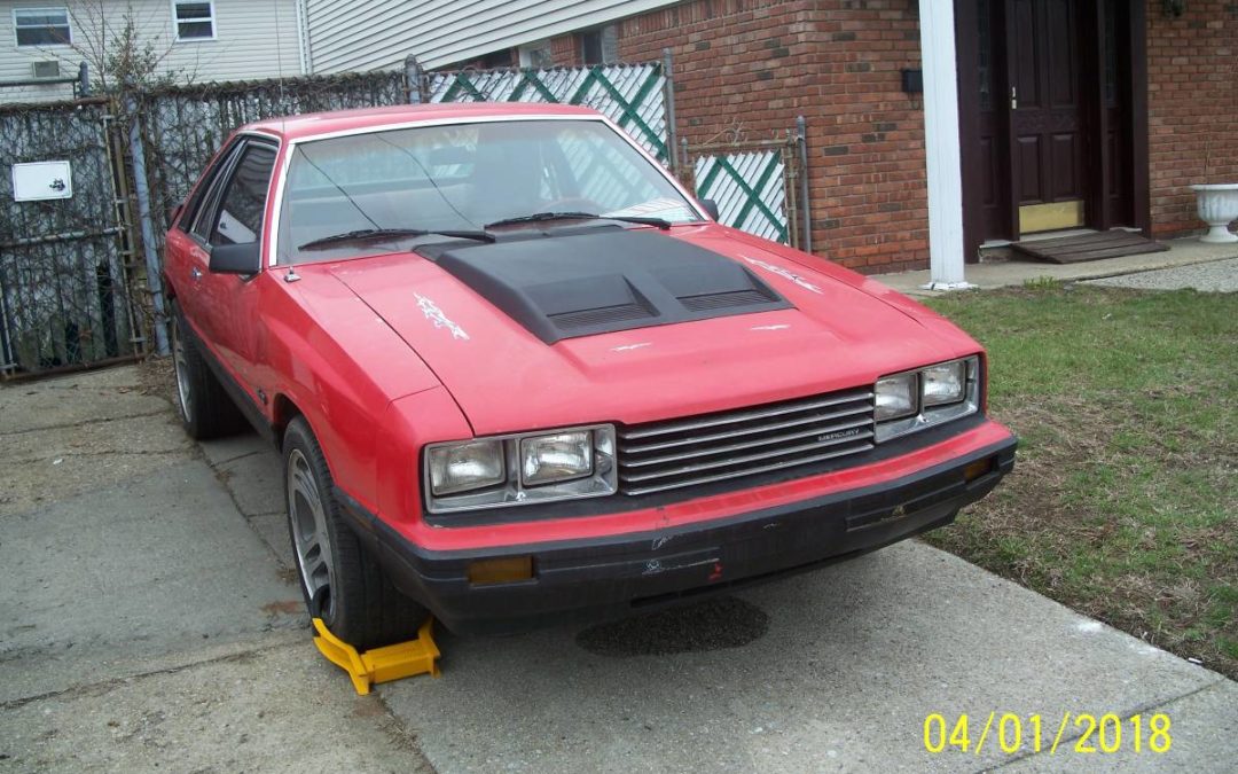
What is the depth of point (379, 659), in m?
3.490
